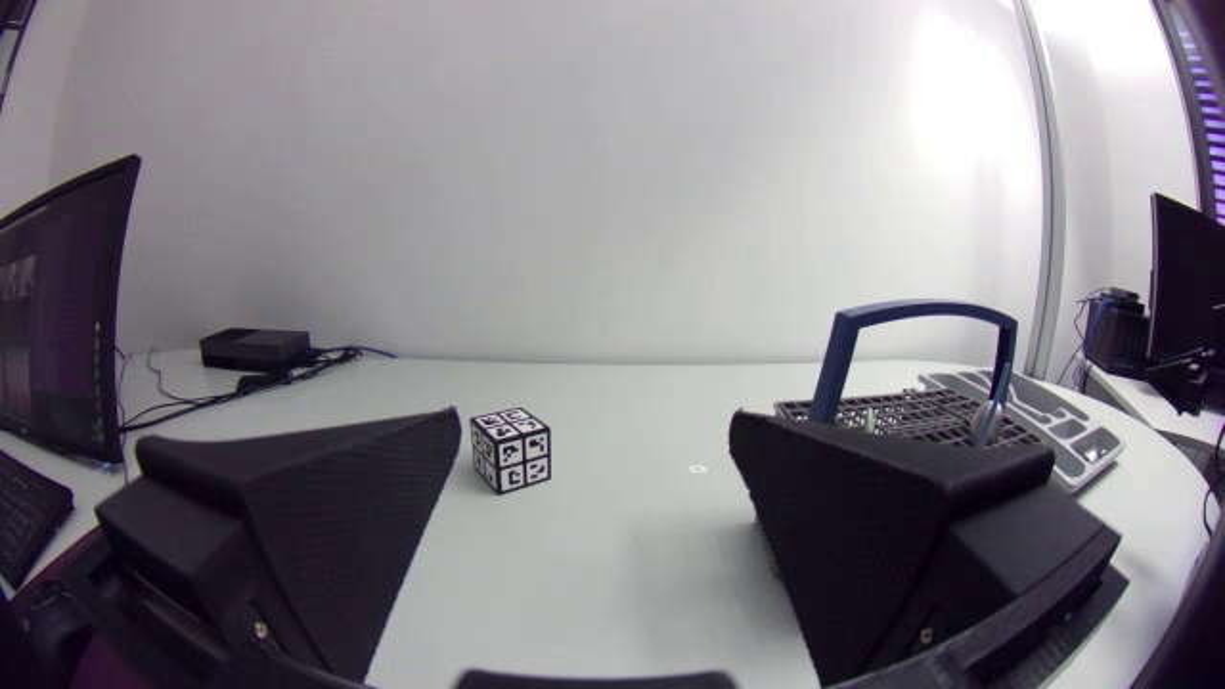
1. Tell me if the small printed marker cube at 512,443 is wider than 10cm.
nope
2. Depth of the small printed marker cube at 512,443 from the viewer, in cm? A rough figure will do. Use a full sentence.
Judging by eye, the small printed marker cube at 512,443 is 38cm from the camera.
